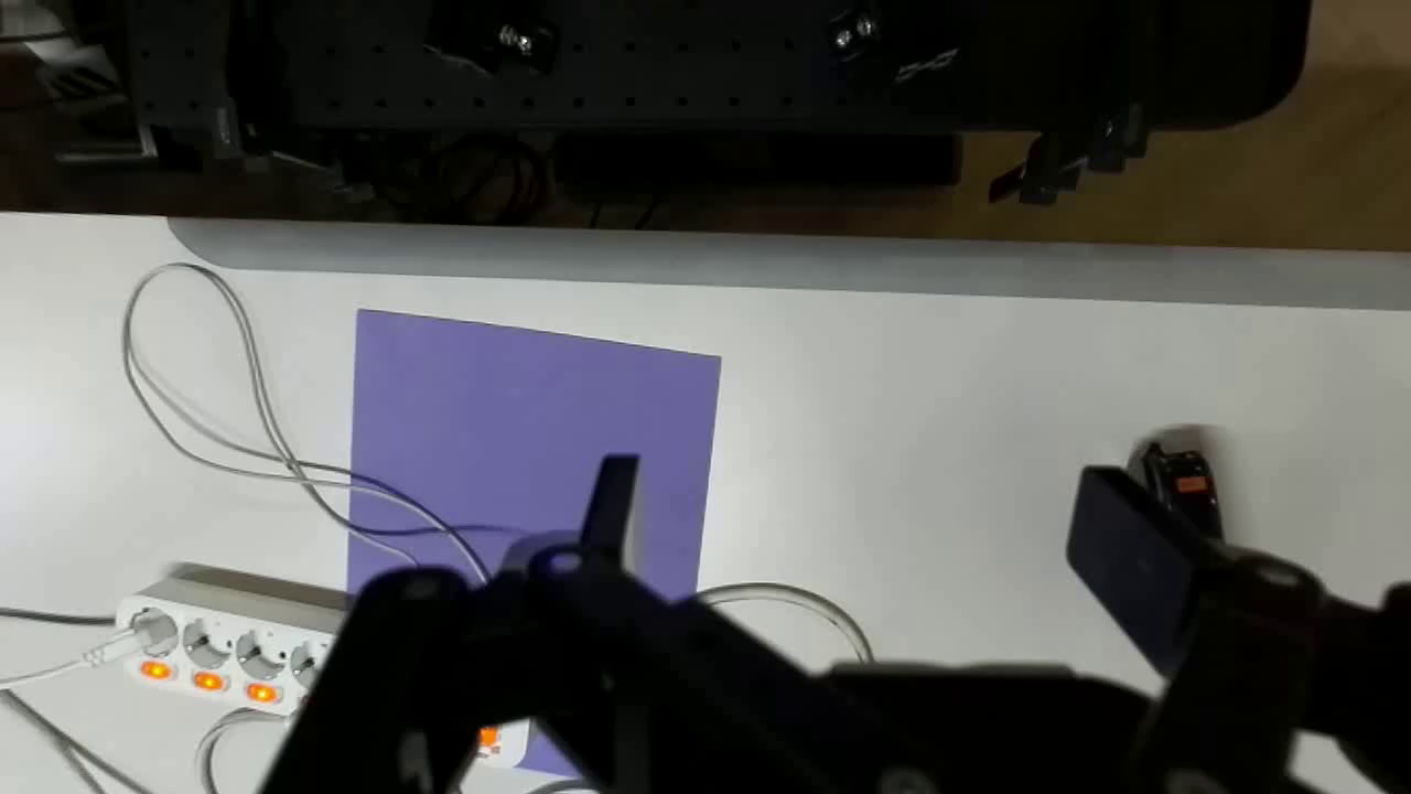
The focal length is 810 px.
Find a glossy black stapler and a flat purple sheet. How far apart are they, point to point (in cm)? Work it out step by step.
Glossy black stapler: pixel (1191, 484), depth ≈ 48.4 cm
Flat purple sheet: pixel (529, 409), depth ≈ 56.8 cm
Offset across the image ≈ 41.6 cm
Depth offset = 56.8 - 48.4 = 8.4 cm
Distance = sqrt(offset across the image^2 + depth offset^2) = sqrt(41.6^2 + 8.4^2) = 42.4 cm
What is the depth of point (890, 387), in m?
0.539
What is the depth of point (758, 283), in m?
0.539
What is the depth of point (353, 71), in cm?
49.9
